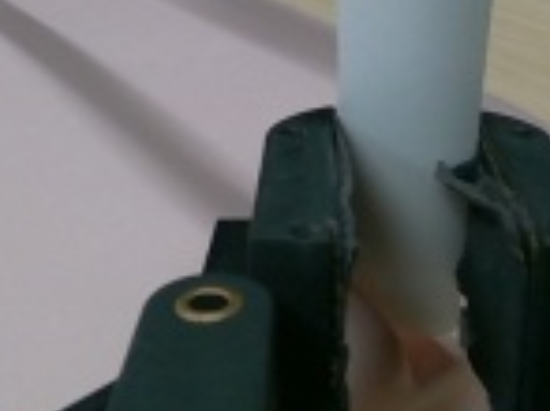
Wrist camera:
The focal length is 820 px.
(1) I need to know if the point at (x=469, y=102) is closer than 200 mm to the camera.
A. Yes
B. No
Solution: A
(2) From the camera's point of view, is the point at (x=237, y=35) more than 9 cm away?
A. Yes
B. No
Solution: A
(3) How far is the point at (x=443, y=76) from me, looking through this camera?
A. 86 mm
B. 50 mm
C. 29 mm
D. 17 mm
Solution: A
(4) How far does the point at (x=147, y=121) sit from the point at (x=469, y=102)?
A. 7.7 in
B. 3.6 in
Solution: B
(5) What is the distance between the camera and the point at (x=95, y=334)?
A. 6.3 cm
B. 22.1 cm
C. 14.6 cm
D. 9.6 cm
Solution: D
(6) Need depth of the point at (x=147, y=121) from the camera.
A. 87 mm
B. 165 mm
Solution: B
